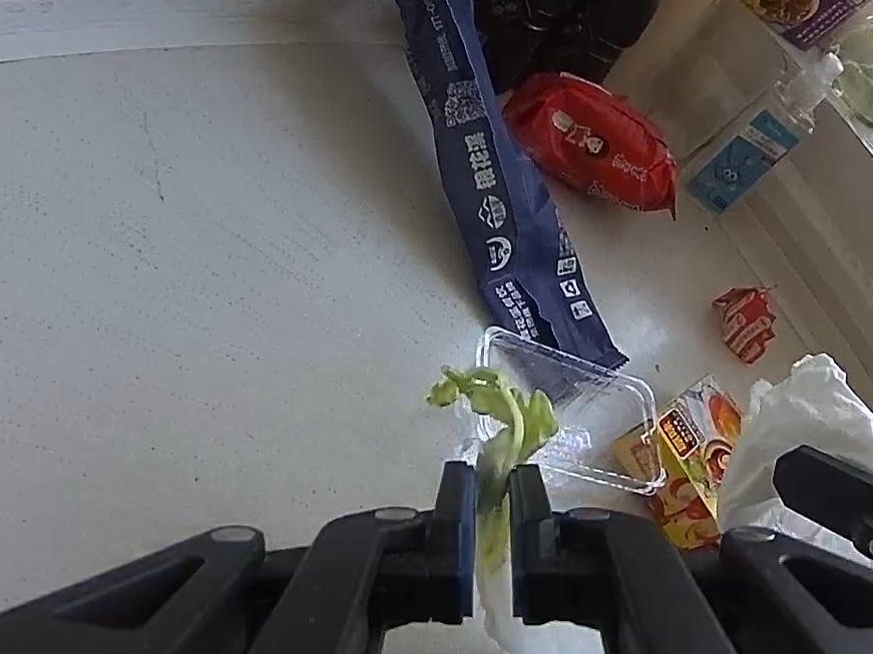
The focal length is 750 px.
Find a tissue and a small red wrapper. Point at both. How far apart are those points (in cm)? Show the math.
Tissue: pixel (816, 430), depth ≈ 19.3 cm
Small red wrapper: pixel (746, 318), depth ≈ 40.9 cm
Offset in the image plane ≈ 6.1 cm
Depth offset = 40.9 - 19.3 = 21.6 cm
Total distance = √(offset in the image plane² + depth offset²) = √(6.1² + 21.6²) = 22.4 cm
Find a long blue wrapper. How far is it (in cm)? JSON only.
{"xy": [485, 169], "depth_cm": 32.3}
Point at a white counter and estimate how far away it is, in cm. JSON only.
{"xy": [94, 280], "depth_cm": 23.0}
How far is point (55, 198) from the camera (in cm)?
23.7
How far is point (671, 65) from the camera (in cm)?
50.1
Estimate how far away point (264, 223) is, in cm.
28.5
